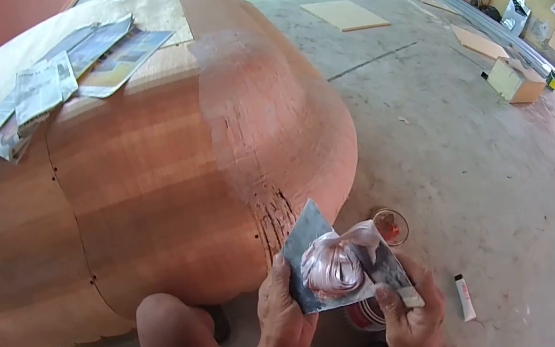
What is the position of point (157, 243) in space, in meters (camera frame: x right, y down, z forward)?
(-0.236, 0.132, 0.520)

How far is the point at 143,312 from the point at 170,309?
0.048m

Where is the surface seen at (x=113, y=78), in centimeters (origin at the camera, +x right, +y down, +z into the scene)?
(-33.2, -19.1, 49.1)

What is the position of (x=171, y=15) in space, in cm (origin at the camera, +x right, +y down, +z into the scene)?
(-30.1, -43.4, 67.6)

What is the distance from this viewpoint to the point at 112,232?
49.9cm

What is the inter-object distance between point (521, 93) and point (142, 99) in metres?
2.265

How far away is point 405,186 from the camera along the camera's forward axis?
109.3 centimetres

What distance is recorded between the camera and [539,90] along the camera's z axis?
5.193ft

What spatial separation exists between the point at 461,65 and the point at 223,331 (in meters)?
2.171

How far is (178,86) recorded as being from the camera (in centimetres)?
49.6

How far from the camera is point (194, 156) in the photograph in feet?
1.789

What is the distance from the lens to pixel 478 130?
1325 mm

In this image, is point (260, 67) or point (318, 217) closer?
point (318, 217)

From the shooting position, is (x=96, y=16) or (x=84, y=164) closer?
(x=84, y=164)

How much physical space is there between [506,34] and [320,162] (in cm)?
337.6

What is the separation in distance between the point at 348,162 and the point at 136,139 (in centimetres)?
48.2

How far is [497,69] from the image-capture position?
1.489 meters

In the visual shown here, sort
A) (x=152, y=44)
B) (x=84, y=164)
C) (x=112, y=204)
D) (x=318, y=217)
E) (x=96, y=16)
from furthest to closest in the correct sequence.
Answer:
(x=96, y=16)
(x=152, y=44)
(x=112, y=204)
(x=84, y=164)
(x=318, y=217)

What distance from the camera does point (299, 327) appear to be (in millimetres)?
310

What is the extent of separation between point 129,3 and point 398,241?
126.3 centimetres

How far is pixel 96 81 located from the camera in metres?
0.487

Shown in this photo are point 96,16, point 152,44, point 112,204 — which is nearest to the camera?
point 112,204
